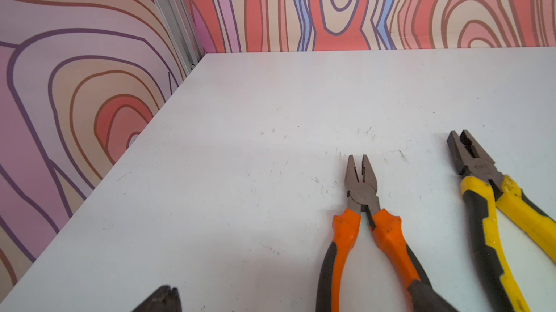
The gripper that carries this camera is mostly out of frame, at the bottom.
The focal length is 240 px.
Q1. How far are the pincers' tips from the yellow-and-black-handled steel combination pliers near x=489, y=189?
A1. ~176 mm

